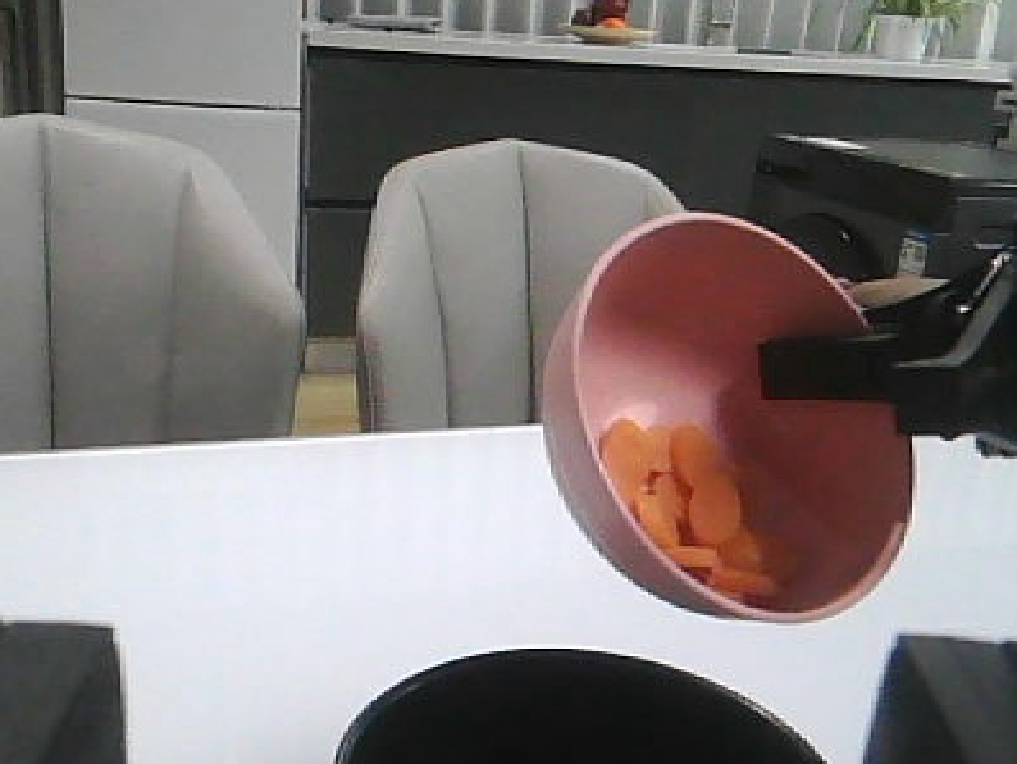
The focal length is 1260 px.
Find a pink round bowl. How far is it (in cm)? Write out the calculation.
Position in the image: (675, 311)
Edge pixels: (648, 225), (788, 618)
Size in the image = √((788 - 648)² + (618 - 225)²) = 417 px
Actual size ≈ 12.9 cm
Distance = focal length · actual size / size in the image = 1260 · 12.9 / 417 = 39.0 cm
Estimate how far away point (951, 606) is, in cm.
78.8
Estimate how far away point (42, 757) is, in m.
0.10
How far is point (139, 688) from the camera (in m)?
0.62
